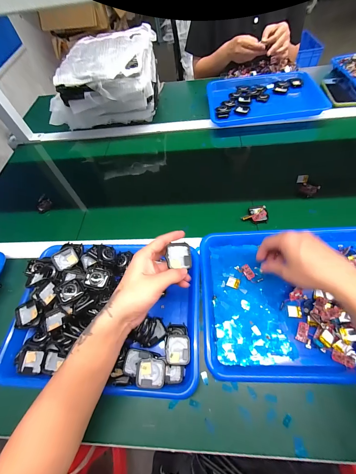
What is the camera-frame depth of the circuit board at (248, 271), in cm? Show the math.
Edge pixels: (242, 265), (253, 279)
Real span parallel to the image plane ~ 3.2 cm
Span in the image = sqrt((253 - 242)**2 + (279 - 265)**2) = 18 px
Focal length ~ 220 px
Depth = focal length * real span / span in the image = 220 * 3.2 / 18 = 39.1 cm
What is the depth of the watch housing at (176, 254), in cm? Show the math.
Edge pixels: (178, 242), (178, 268)
Real span parallel to the image plane ~ 4.1 cm
Span in the image = 268 - 242 = 26 px
Depth = focal length * real span / span in the image = 220 * 4.1 / 26 = 34.7 cm
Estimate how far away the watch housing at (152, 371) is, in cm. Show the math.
Edge pixels: (151, 357), (151, 389)
Real span parallel to the image plane ~ 4.8 cm
Span in the image = 389 - 357 = 32 px
Depth = focal length * real span / span in the image = 220 * 4.8 / 32 = 33.0 cm
